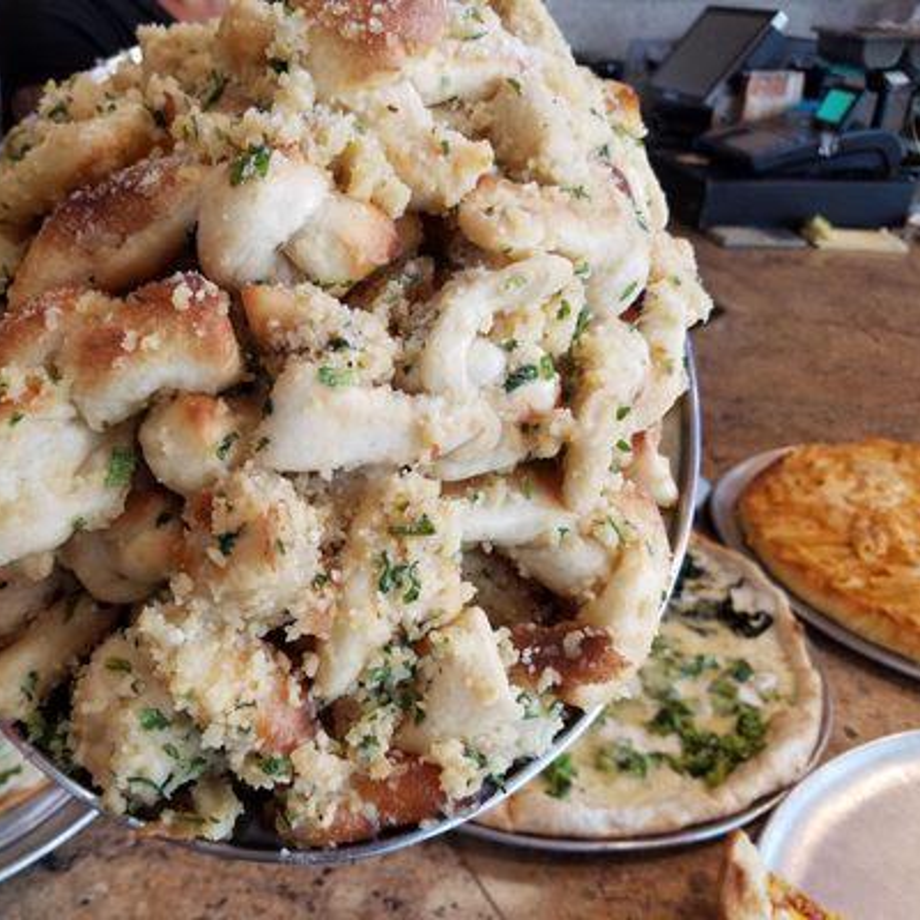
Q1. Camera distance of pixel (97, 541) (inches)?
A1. 23.4 in

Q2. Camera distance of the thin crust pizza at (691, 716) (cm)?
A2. 95.5 cm

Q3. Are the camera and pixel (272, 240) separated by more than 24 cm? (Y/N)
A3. Y

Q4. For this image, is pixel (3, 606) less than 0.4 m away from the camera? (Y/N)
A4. N

